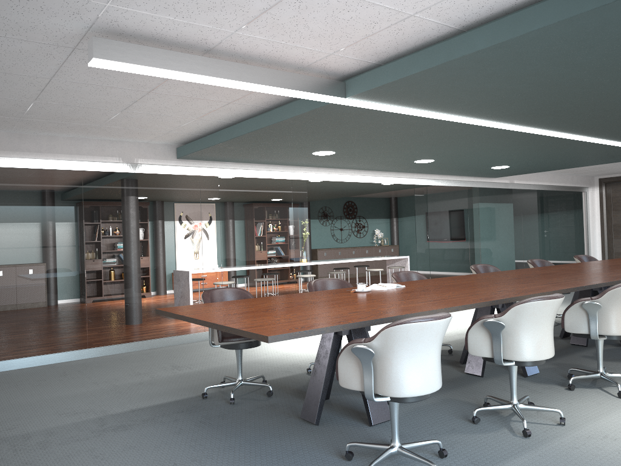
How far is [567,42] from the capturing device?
2630mm

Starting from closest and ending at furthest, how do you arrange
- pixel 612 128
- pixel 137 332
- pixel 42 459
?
pixel 42 459, pixel 612 128, pixel 137 332

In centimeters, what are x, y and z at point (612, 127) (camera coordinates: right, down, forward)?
(275, -96, 490)

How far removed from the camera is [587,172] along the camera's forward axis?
34.2 ft

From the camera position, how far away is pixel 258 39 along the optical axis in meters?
2.88

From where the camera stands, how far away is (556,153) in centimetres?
651

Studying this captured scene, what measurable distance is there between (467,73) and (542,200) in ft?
26.3

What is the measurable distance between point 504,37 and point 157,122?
10.4 feet

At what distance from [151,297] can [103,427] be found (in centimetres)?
255

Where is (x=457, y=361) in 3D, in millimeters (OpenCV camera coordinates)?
(1279, 1121, 4677)

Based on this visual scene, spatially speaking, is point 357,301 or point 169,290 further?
point 169,290

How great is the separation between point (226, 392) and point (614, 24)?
330cm

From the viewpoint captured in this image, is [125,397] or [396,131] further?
[396,131]

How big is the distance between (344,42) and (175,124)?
2.39 metres

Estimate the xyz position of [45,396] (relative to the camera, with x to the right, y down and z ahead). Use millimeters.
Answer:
(-1994, 1231, 4051)

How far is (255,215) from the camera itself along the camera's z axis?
6565 mm

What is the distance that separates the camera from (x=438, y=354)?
8.15 ft

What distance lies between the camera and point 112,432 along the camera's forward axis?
3217mm

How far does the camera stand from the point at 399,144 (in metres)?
5.45

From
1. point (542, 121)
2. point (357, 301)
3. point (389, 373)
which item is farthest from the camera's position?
point (542, 121)

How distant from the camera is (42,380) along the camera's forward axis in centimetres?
455

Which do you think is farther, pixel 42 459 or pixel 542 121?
pixel 542 121

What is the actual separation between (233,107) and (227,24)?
5.53ft
